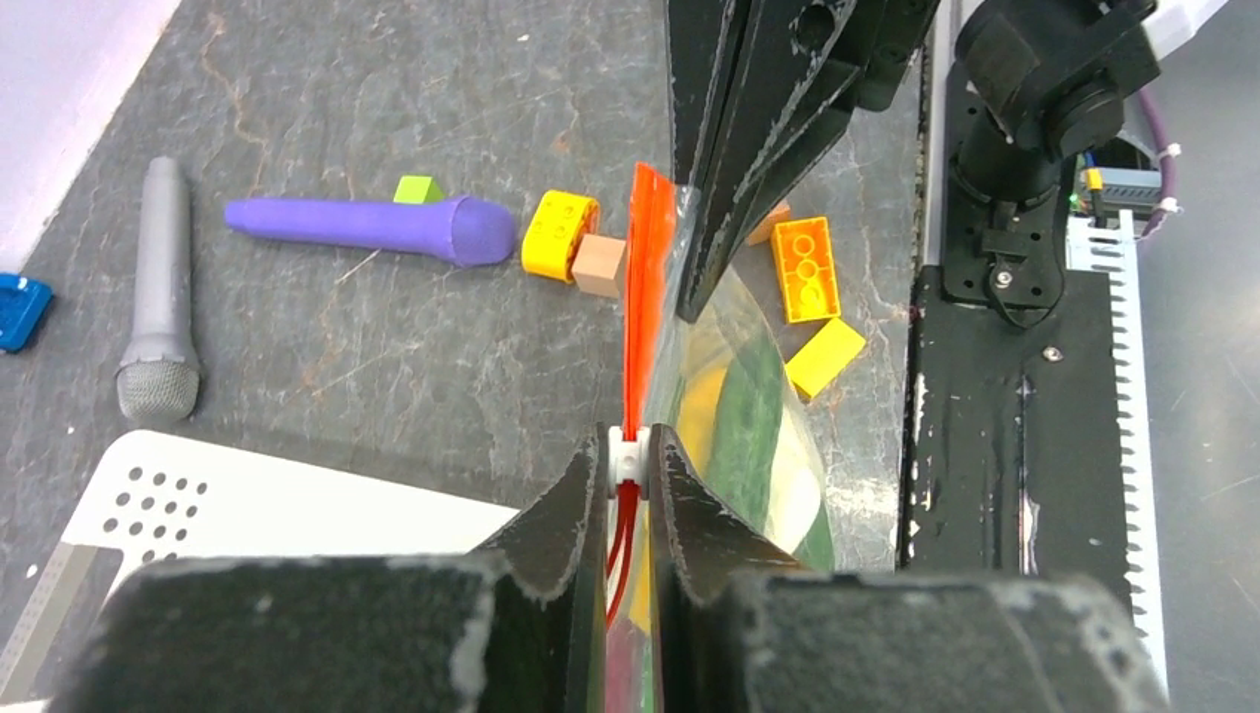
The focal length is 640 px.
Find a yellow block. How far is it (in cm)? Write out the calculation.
Position in the image: (566, 219)
Opposite edges: (541, 273), (578, 195)
Size in the image = √((578 - 541)² + (273 - 195)²) = 86 px
Physical size ≈ 5.9 cm
Distance from the camera = focal length × physical size / size in the image = 640 × 5.9 / 86 = 43.9 cm
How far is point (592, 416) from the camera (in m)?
0.42
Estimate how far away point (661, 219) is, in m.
0.15
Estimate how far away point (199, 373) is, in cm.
45.5
